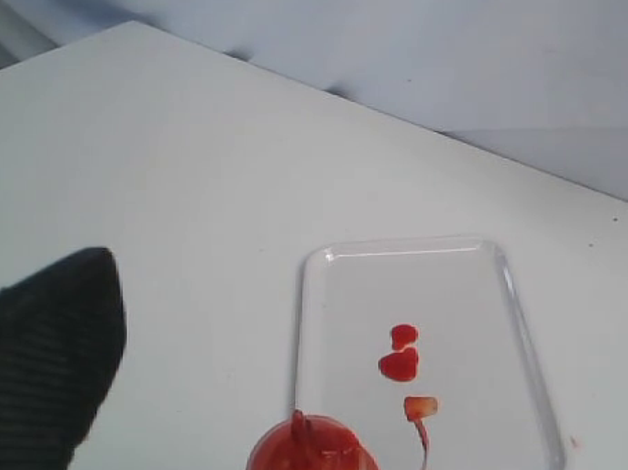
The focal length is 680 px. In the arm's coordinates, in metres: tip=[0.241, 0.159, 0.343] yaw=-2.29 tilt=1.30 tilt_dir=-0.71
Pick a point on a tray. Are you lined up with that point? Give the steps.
Tray: at (494, 433)
Spot straight below the gripper: below the picture
Error right in the picture ≈ 0.072 m
Error up in the picture ≈ 0.205 m
Picture right, in the arm's axes = (cos(yaw), sin(yaw)) = (cos(-2.29), sin(-2.29)) = (-0.659, -0.752)
Picture up, in the arm's axes = (-sin(yaw), cos(yaw)) = (0.752, -0.659)
Move = error right · picture right + error up · picture up = 0.072 · (-0.659, -0.752) + 0.205 · (0.752, -0.659) = (0.107, -0.189) m
Goal = tip + move = (0.241, 0.159) + (0.107, -0.189) = (0.348, -0.030) m
Length of the move = √(0.107² + (-0.189)²) = 0.217 m
Lined up (within 0.02 m)? 0.217 ≥ 0.02, so no
